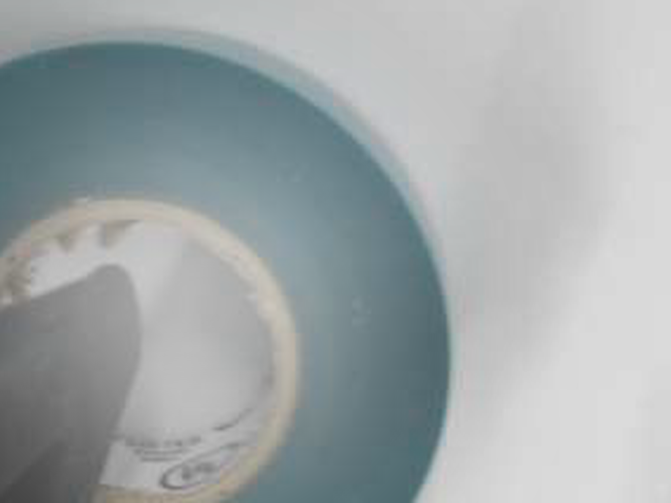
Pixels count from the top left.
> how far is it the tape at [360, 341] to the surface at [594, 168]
Roughly 3.6 cm in a straight line.
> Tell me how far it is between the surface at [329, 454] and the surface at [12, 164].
Roughly 4.8 cm in a straight line.
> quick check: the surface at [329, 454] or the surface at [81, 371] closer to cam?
It looks like the surface at [81, 371] is nearer.
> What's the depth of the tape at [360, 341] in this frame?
I'd say 16.9 cm.
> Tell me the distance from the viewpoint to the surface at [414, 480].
The surface at [414, 480] sits about 17.5 cm away.
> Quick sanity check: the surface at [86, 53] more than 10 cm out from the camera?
yes
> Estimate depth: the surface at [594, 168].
Estimated at 18.0 cm.
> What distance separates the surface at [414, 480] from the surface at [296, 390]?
About 1.8 cm.
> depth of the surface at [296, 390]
Roughly 16.9 cm.
